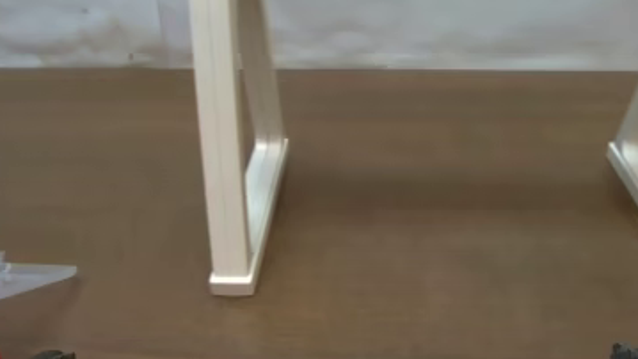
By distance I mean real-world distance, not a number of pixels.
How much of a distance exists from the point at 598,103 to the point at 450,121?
14.6cm

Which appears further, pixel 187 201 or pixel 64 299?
pixel 187 201

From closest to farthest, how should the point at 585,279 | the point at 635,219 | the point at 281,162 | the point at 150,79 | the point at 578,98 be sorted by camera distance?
the point at 585,279, the point at 635,219, the point at 281,162, the point at 578,98, the point at 150,79

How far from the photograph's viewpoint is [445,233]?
389 mm

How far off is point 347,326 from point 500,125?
0.872 ft

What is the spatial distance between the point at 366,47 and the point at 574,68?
0.22 m

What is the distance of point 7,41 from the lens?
2.123ft

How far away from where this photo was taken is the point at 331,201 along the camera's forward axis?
0.42 m

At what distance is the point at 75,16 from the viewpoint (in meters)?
0.62

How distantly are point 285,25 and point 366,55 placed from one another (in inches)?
3.60

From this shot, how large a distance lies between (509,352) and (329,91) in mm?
338

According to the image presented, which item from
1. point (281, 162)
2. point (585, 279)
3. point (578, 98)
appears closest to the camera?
point (585, 279)

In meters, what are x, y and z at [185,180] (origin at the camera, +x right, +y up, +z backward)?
(-0.103, -0.001, -0.457)

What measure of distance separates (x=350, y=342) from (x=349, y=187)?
0.481 ft

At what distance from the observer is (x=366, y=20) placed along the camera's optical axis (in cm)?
59.9

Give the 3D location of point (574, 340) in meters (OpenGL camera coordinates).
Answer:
(0.139, -0.087, -0.308)

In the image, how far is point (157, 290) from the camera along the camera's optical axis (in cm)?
35.7

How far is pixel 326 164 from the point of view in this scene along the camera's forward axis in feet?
1.54

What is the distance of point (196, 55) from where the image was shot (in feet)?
0.99

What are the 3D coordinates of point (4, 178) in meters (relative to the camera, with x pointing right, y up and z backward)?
(-0.249, 0.001, -0.471)

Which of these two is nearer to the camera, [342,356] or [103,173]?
[342,356]

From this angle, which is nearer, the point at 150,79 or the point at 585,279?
the point at 585,279

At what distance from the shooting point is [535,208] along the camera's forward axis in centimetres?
40.7
